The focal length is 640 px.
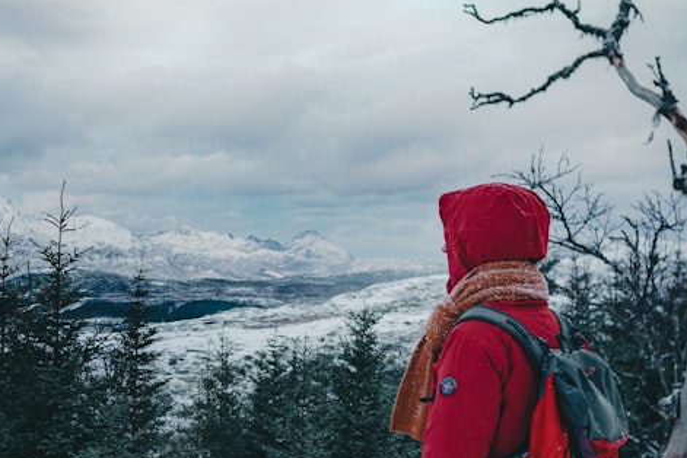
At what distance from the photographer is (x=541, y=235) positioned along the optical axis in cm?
340

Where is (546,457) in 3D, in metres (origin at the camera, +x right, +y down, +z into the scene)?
(0.81, 0.96, 2.80)

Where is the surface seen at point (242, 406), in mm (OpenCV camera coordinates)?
(-4822, 8541, 29848)

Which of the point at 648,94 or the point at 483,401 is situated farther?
the point at 648,94

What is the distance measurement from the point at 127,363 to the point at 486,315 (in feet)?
69.6

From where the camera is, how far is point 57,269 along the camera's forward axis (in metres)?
14.1

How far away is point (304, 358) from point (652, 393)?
1753 cm

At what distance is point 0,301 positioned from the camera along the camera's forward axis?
527 inches

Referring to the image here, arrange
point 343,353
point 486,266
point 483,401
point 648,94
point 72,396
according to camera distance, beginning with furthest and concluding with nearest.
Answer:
1. point 343,353
2. point 72,396
3. point 648,94
4. point 486,266
5. point 483,401

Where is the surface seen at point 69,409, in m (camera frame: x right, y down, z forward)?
(-3.90, 2.57, 8.39)

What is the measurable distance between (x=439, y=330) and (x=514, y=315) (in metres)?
0.34

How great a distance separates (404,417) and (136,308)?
22289 millimetres

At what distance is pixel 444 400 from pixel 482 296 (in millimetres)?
567

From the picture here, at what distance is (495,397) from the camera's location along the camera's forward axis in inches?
110

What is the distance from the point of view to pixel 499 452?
290cm

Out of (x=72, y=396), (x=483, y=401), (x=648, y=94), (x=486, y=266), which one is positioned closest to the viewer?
(x=483, y=401)

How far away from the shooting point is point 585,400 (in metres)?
2.95

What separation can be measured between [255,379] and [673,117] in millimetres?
21425

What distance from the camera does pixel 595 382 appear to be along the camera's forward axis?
329 centimetres

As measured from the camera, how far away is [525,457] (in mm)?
2832

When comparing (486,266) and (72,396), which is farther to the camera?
(72,396)

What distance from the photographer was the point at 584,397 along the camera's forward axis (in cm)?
294

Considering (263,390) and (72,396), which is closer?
(72,396)
